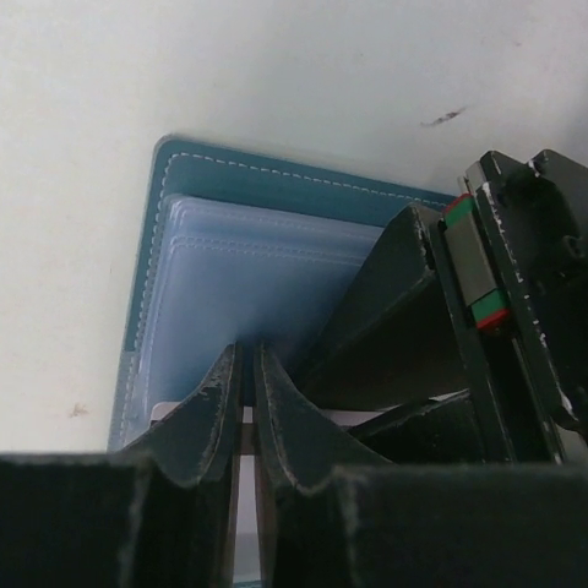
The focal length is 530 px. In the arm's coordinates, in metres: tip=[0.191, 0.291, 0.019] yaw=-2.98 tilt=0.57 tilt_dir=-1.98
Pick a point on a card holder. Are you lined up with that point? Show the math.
Card holder: pixel (217, 245)
Where the gripper would land: (235, 338)
Offset right in the picture ≈ -0.006 m
Offset up in the picture ≈ 0.030 m
Picture right, in the arm's axes = (cos(yaw), sin(yaw)) = (cos(-2.98), sin(-2.98)) = (-0.987, -0.161)
Picture up, in the arm's axes = (-sin(yaw), cos(yaw)) = (0.161, -0.987)
Move = offset right × picture right + offset up × picture up = -0.006 × (-0.987, -0.161) + 0.030 × (0.161, -0.987) = (0.011, -0.029) m
New position = tip + move = (0.191, 0.291) + (0.011, -0.029) = (0.202, 0.262) m
Length of the move = √(0.011² + (-0.029)²) = 0.031 m
Lined up (within 0.02 m)? 0.031 ≥ 0.02, so no
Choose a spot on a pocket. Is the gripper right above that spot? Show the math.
Pocket: pixel (268, 271)
Where the gripper would land: (235, 338)
Offset right in the picture ≈ 0.009 m
Offset up in the picture ≈ 0.022 m
Picture right, in the arm's axes = (cos(yaw), sin(yaw)) = (cos(-2.98), sin(-2.98)) = (-0.987, -0.161)
Picture up, in the arm's axes = (-sin(yaw), cos(yaw)) = (0.161, -0.987)
Move = offset right × picture right + offset up × picture up = 0.009 × (-0.987, -0.161) + 0.022 × (0.161, -0.987) = (-0.005, -0.023) m
New position = tip + move = (0.191, 0.291) + (-0.005, -0.023) = (0.186, 0.268) m
Length of the move = √((-0.005)² + (-0.023)²) = 0.024 m
Lined up (within 0.02 m)? 0.024 ≥ 0.02, so no
